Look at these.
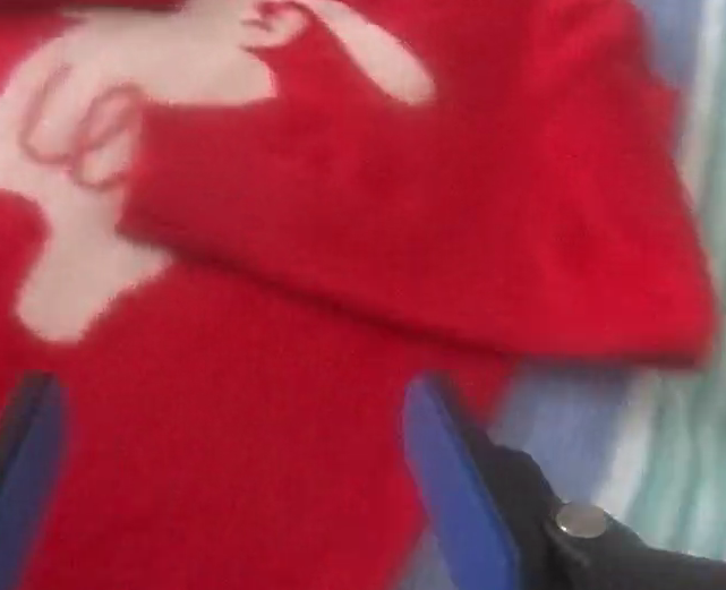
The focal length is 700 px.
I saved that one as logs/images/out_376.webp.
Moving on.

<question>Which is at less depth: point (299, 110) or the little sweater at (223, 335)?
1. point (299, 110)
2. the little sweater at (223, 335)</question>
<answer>2</answer>
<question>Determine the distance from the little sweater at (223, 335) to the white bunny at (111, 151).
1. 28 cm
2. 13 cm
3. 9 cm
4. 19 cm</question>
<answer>3</answer>
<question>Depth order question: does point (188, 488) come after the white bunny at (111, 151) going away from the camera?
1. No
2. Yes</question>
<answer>1</answer>
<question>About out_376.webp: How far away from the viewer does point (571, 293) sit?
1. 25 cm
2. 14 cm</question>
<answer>1</answer>
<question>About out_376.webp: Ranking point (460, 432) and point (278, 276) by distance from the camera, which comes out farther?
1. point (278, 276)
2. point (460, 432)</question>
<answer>1</answer>
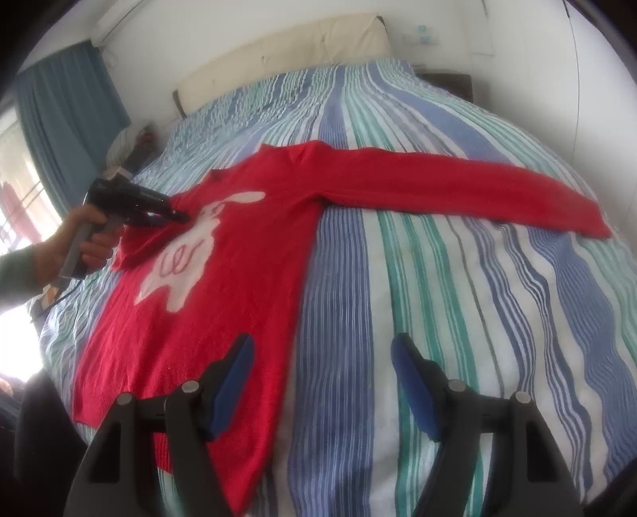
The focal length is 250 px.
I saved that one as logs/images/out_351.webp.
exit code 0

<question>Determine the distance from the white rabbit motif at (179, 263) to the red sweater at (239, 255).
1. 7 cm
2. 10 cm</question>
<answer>2</answer>
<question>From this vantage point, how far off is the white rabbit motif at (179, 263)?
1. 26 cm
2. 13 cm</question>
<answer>1</answer>
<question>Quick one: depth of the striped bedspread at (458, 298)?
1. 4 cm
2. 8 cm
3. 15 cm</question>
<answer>3</answer>
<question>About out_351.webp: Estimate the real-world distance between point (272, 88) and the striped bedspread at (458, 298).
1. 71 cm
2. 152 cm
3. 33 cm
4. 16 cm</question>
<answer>2</answer>
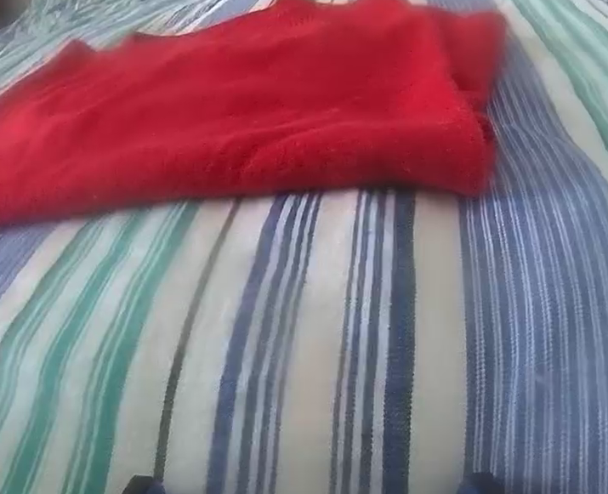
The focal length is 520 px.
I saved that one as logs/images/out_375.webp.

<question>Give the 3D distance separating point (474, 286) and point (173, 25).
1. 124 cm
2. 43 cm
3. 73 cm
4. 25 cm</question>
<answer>2</answer>
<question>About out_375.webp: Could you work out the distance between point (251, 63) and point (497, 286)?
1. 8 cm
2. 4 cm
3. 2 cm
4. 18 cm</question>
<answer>4</answer>
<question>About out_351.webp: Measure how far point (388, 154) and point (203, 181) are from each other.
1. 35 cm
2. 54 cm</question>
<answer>1</answer>
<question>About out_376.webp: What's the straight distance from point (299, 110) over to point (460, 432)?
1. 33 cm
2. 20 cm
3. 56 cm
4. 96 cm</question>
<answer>2</answer>
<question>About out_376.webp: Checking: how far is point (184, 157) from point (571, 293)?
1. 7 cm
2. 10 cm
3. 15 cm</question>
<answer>3</answer>
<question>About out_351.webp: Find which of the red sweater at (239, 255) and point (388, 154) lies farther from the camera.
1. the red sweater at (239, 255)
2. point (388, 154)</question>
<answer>2</answer>
